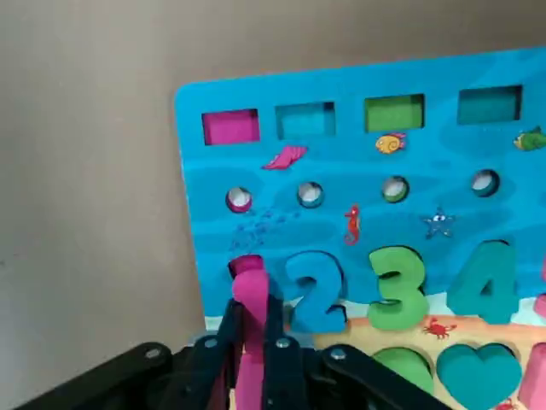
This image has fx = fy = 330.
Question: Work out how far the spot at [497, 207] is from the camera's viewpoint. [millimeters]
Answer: 154 mm

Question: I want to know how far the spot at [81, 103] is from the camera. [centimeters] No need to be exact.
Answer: 16 cm

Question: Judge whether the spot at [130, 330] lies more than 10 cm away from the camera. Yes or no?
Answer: yes

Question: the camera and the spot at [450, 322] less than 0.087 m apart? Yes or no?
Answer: no

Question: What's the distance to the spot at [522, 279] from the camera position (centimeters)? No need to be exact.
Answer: 16 cm

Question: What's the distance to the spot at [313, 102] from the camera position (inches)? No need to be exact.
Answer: 6 in

